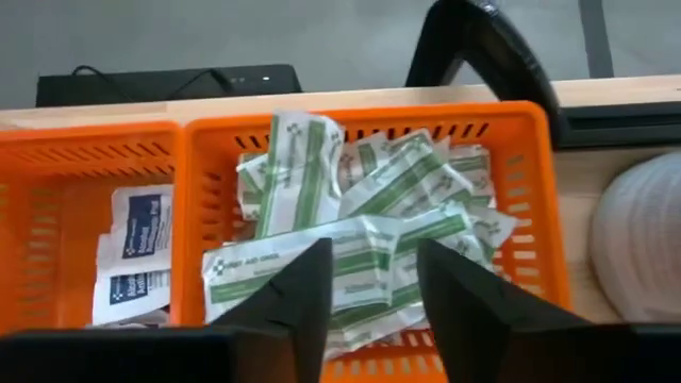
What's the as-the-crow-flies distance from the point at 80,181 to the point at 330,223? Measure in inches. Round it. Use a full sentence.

Measured point to point, the point at 80,181 and the point at 330,223 are 6 in apart.

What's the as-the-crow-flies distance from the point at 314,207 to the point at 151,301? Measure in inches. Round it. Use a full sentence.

Measured point to point, the point at 314,207 and the point at 151,301 are 4 in apart.

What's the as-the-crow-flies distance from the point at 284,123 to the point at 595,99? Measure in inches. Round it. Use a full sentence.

Measured point to point, the point at 284,123 and the point at 595,99 are 7 in apart.

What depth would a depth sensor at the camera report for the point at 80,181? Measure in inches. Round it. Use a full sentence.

Along the camera's viewing axis, the point at 80,181 is 8 in out.

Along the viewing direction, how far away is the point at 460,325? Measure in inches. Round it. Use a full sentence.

The point at 460,325 sits 3 in from the camera.

